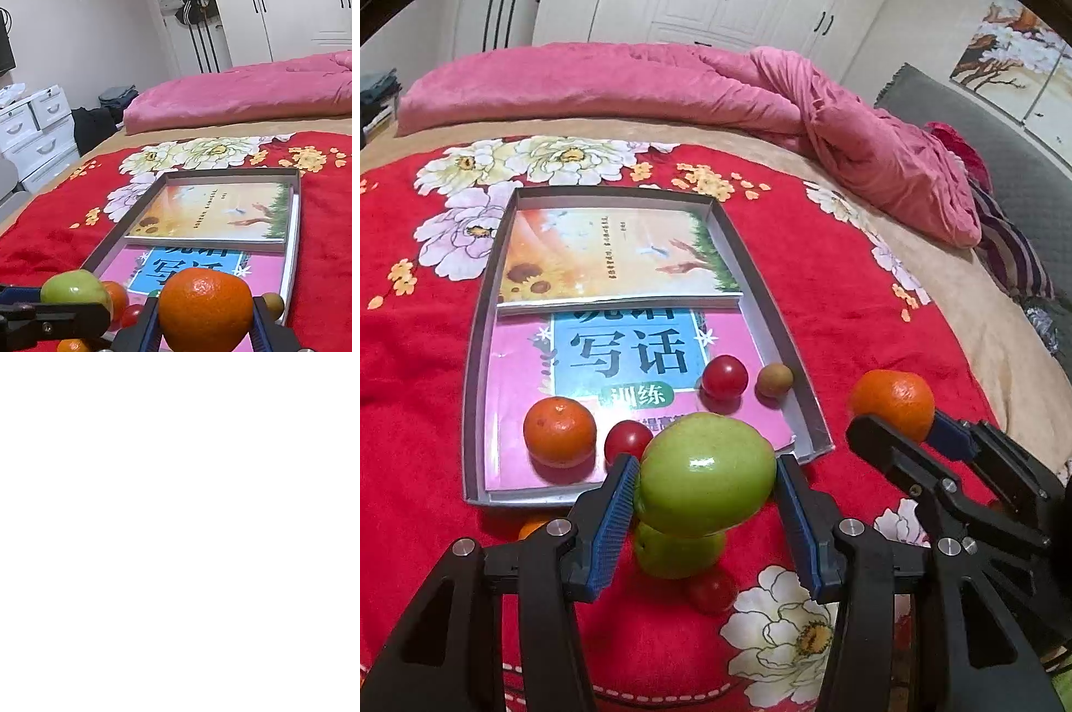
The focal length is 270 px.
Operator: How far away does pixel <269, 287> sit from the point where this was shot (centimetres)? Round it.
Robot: 23cm.
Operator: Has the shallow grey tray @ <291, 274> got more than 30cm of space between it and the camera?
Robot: Nope.
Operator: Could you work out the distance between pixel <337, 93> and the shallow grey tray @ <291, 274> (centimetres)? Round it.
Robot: 61cm.
